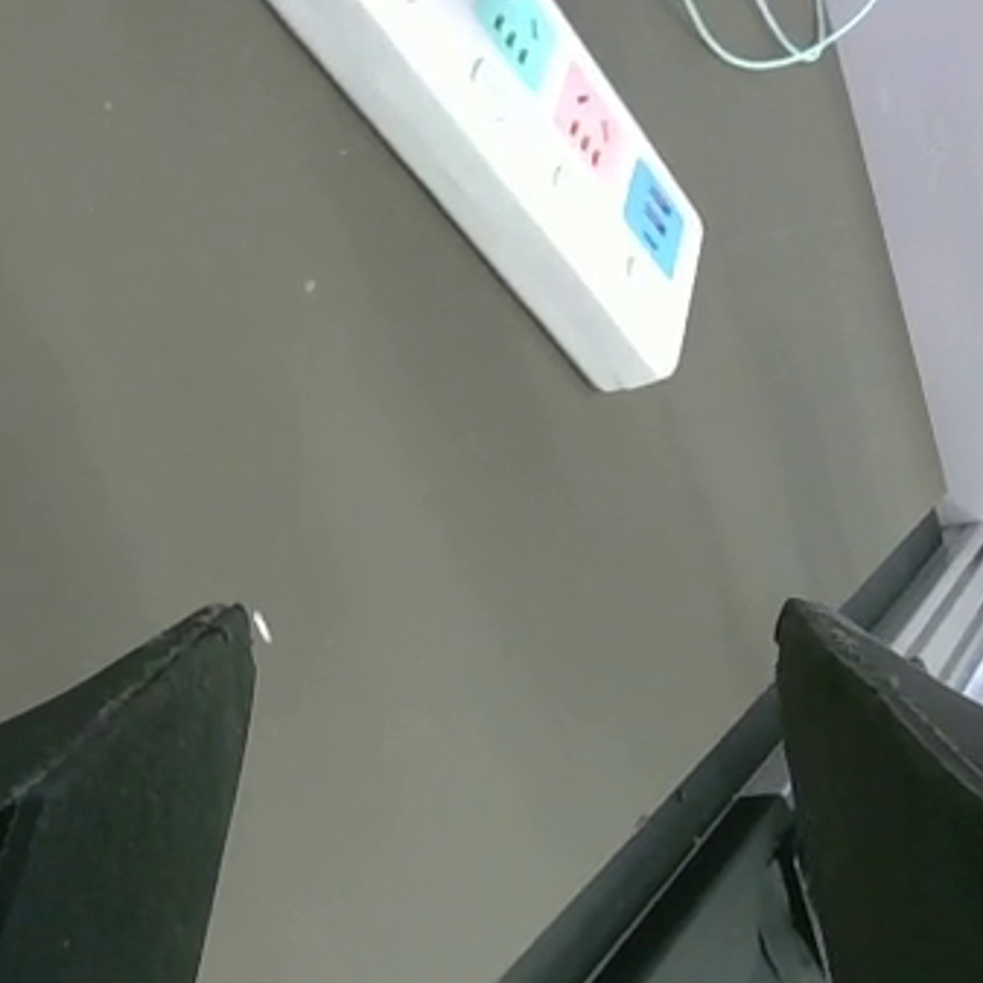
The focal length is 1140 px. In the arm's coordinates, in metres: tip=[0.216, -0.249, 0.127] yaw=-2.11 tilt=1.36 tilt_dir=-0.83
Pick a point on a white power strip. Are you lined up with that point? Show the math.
White power strip: at (482, 88)
Spot straight below the gripper: (29, 707)
Offset right in the picture ≈ 0.089 m
Offset up in the picture ≈ 0.182 m
Picture right, in the arm's axes = (cos(yaw), sin(yaw)) = (cos(-2.11), sin(-2.11)) = (-0.513, -0.858)
Picture up, in the arm's axes = (-sin(yaw), cos(yaw)) = (0.858, -0.513)
Move = offset right * picture right + offset up * picture up = 0.089 * (-0.513, -0.858) + 0.182 * (0.858, -0.513) = (0.110, -0.170) m
New position = tip + move = (0.216, -0.249) + (0.110, -0.170) = (0.326, -0.419) m
Length of the move = sqrt(0.110^2 + (-0.170)^2) = 0.202 m
Lined up (within 0.02 m)? 0.202 >= 0.02, so no
